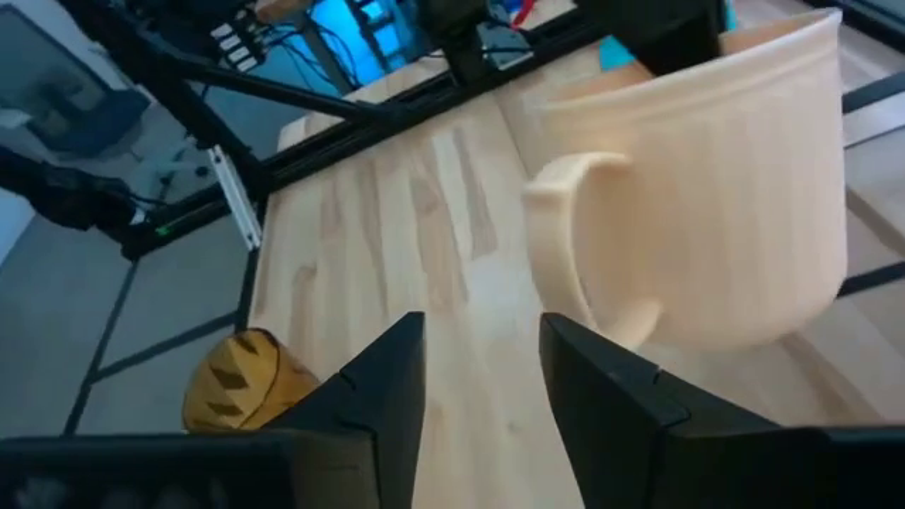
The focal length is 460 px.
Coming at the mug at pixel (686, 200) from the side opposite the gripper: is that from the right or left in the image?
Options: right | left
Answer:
right
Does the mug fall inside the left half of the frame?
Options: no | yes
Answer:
no
